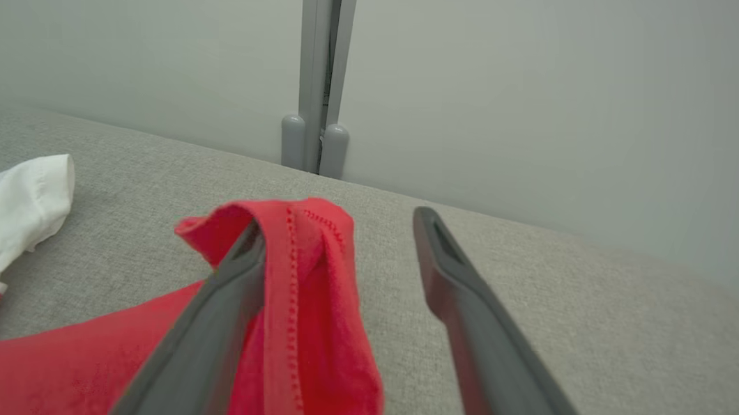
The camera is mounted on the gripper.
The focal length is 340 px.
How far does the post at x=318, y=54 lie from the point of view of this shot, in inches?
17.4 in

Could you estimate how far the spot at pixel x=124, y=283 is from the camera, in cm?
17.3 cm

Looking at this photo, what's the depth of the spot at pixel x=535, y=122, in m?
0.460 m

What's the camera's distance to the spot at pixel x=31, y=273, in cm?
16.4 cm

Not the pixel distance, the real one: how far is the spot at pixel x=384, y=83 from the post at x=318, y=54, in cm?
9.6 cm

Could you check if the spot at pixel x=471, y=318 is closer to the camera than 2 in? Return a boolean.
false

